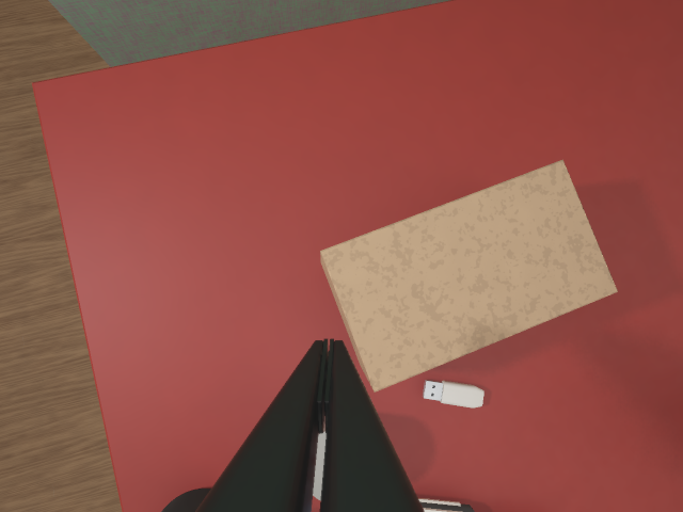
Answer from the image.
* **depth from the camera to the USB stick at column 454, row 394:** 30.2 cm
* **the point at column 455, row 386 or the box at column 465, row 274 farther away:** The point at column 455, row 386
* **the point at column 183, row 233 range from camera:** 31.2 cm
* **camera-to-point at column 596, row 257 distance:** 23.5 cm
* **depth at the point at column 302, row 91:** 32.4 cm
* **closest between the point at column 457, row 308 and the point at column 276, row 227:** The point at column 457, row 308
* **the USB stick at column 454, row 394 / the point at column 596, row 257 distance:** 12.8 cm
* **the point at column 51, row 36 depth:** 123.0 cm
